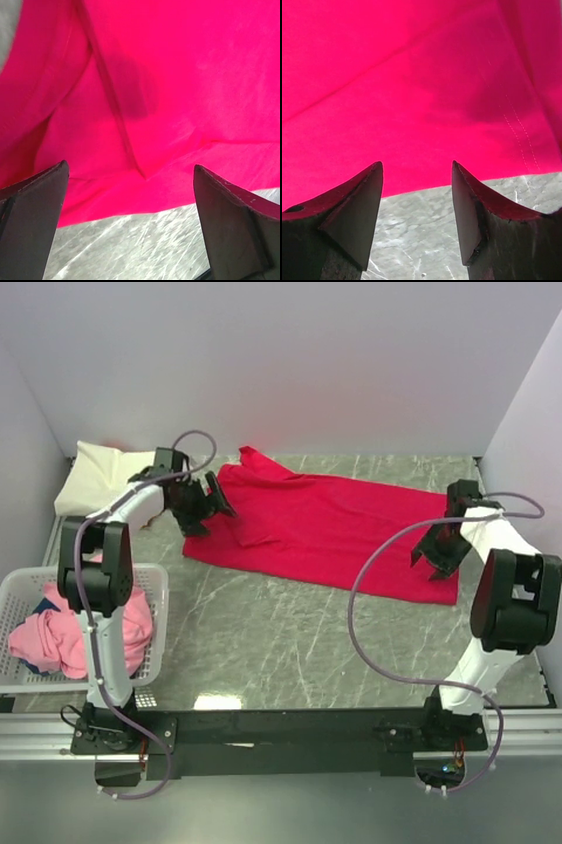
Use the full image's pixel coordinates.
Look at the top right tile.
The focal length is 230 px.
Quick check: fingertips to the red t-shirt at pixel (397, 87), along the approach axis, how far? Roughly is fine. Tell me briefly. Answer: The approach-axis offset between the TCP and the red t-shirt at pixel (397, 87) is 0.05 m.
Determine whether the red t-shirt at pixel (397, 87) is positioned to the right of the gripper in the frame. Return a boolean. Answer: false
